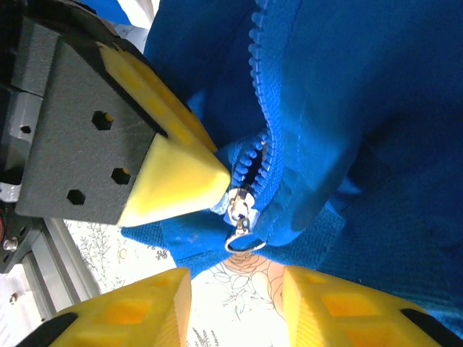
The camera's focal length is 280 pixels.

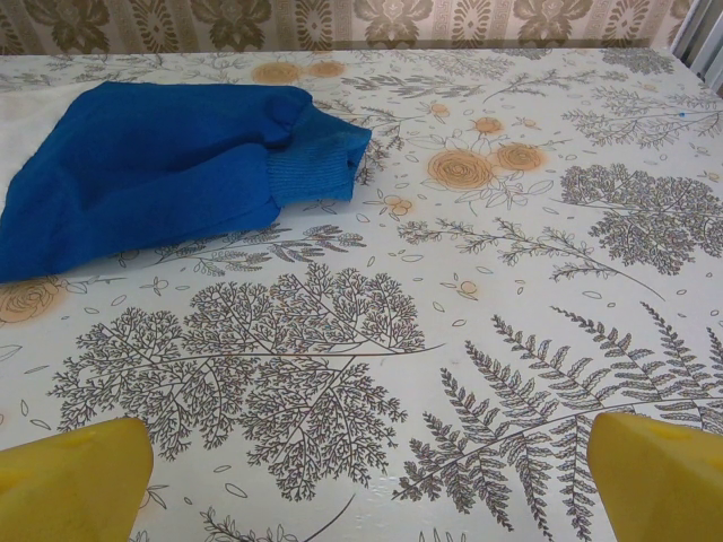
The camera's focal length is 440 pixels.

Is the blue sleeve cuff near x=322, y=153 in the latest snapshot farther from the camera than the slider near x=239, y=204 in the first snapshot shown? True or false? True.
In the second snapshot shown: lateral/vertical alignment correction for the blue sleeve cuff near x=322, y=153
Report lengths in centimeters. left: 2.1; up: 3.1
